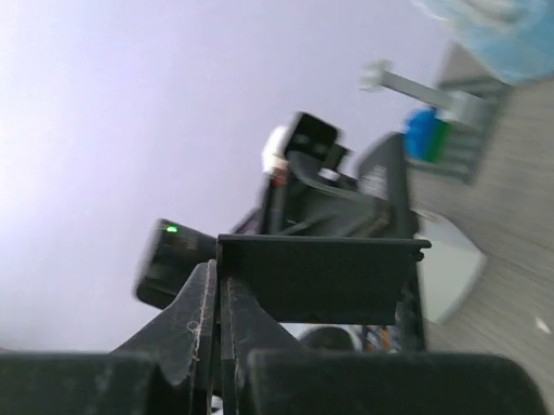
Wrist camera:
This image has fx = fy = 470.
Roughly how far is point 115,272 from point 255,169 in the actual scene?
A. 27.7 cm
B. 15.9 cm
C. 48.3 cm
A.
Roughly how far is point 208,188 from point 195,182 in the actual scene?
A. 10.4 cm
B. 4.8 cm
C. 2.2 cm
C.
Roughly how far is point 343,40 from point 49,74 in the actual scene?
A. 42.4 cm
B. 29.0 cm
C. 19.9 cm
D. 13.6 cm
A.
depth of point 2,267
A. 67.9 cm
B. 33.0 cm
A.
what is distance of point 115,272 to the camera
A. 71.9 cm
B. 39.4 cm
A.
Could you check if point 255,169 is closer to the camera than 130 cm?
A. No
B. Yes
B.
